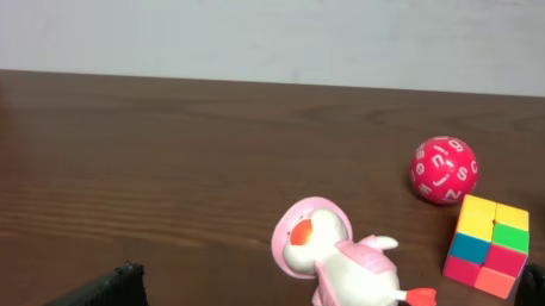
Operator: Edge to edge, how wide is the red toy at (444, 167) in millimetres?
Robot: Around 59 millimetres
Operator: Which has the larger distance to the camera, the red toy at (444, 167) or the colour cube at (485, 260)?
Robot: The red toy
